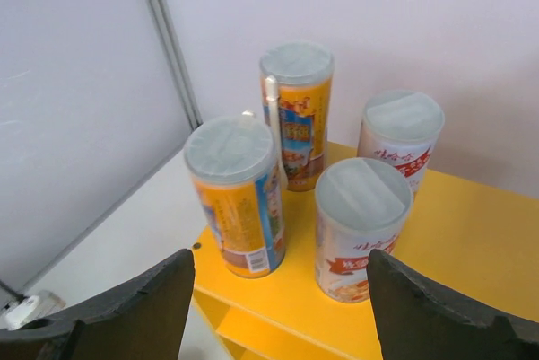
Align with the steel can at pixel (x=300, y=65): left or right?
1) right
2) left
-> 1
How much reach is still needed along the approach axis to get level with the steel can at pixel (x=300, y=65)?
1) 0.206 m
2) 0.110 m
3) 0.722 m
4) 0.386 m
-> 1
